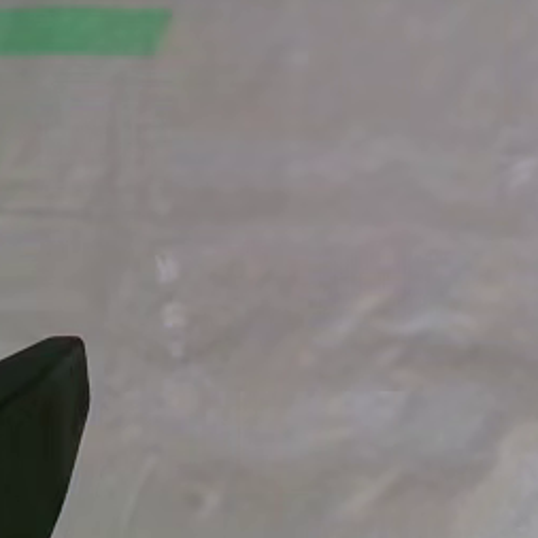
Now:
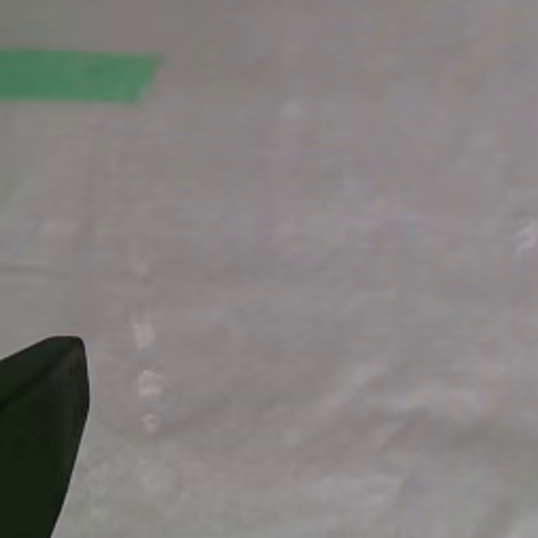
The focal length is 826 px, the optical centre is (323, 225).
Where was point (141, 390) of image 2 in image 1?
[166, 321]
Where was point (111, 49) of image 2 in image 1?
[126, 4]
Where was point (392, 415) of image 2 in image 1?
[395, 338]
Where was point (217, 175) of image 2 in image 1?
[230, 121]
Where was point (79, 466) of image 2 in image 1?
[114, 389]
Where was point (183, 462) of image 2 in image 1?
[208, 383]
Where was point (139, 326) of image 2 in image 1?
[162, 262]
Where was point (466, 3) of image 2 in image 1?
out of view
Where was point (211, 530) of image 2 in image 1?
[235, 443]
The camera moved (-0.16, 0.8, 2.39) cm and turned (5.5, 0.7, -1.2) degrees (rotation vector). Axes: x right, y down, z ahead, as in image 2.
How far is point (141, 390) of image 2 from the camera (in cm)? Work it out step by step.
Same point in image 1: (166, 321)
Lens distortion: small
Without the rotation = (166, 321) rotated by (-5.5, -0.7, 1.2) degrees = (150, 399)
Disparity in x = 150 − 141 = 9 px, too small to triangulate
Depth ≈ 29.3 cm
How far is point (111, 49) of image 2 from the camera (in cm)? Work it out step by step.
Same point in image 1: (126, 4)
Lens distortion: small
Without the rotation = (126, 4) rotated by (-5.5, -0.7, 1.2) degrees = (123, 82)
Disparity in y = 82 − 49 = 33 px
Pixels from centre = 82 − 225 = -143 px
Depth = (focal length × move down − pixels from centre × move ahead) / disparity = (826 × 0.8 − (-143) × 2.39) / 33 = (660.8 − (-341.77)) / 33 = 1002.57 / 33 = 30.4 cm
